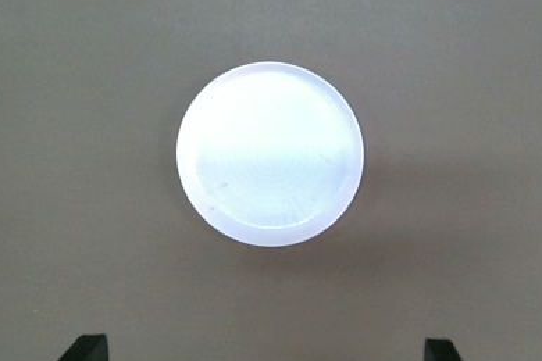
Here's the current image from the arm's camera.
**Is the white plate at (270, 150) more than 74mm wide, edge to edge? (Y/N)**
Y

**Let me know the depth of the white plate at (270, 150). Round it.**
54cm

